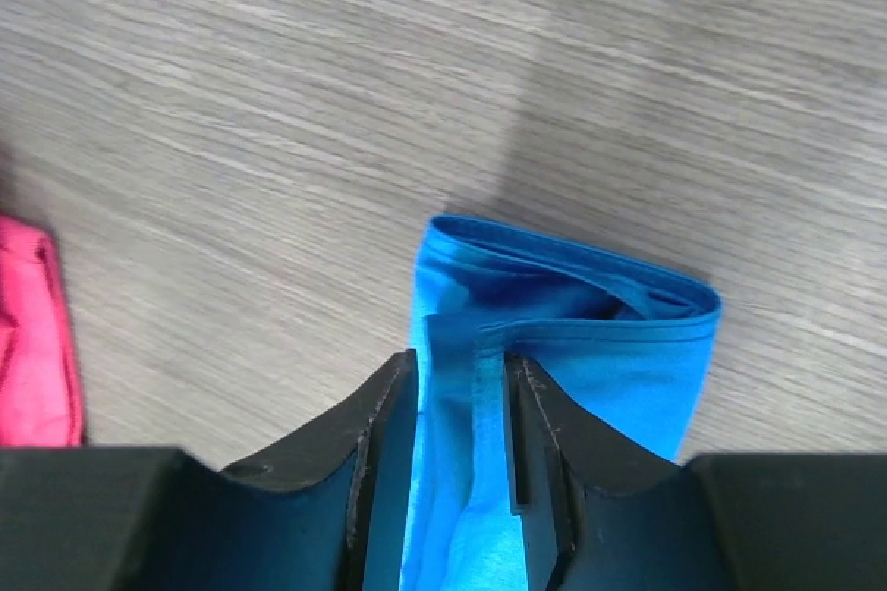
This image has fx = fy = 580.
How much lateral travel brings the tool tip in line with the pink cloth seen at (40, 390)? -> 7.8 inches left, more or less.
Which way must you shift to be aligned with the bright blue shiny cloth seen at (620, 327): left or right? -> Right!
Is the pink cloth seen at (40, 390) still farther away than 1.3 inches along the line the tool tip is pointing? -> yes
